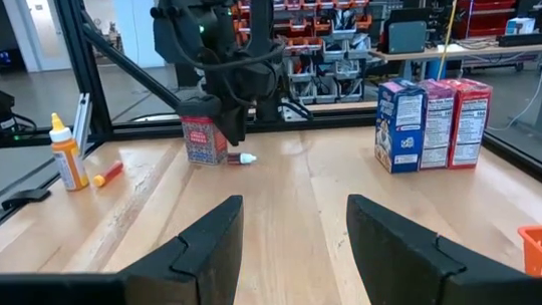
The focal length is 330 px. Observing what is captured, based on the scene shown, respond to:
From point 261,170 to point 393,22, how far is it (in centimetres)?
191.5

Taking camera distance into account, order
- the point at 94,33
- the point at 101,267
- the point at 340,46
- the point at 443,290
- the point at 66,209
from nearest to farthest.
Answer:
1. the point at 443,290
2. the point at 101,267
3. the point at 66,209
4. the point at 94,33
5. the point at 340,46

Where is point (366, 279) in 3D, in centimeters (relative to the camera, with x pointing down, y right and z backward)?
(3.6, 2.7, -9.1)

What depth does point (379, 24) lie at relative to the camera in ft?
7.25

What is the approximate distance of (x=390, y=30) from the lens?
6.767ft

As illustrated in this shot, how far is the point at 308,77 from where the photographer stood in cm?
222.8

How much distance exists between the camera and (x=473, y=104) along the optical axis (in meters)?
0.45

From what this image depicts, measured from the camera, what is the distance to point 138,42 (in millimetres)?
5007

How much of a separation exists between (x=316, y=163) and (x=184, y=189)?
216 millimetres

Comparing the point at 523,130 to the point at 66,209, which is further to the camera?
the point at 523,130

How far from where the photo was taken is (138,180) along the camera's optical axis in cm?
51.8

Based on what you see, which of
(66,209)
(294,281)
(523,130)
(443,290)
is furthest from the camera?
(523,130)

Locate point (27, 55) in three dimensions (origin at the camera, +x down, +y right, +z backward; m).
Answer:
(-1.452, -3.651, -4.714)

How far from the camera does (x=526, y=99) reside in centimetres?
343.5

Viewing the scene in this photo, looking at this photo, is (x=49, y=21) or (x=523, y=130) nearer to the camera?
(x=523, y=130)

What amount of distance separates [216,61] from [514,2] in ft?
17.48

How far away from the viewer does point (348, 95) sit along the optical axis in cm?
230.1

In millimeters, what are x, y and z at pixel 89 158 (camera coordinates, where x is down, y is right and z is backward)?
(11, -352, -617)

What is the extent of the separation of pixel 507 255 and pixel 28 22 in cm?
607.6

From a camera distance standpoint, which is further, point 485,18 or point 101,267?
point 485,18

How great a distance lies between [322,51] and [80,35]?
1.79 m

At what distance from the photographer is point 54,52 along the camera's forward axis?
190.00 inches

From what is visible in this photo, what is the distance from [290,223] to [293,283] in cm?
9.4
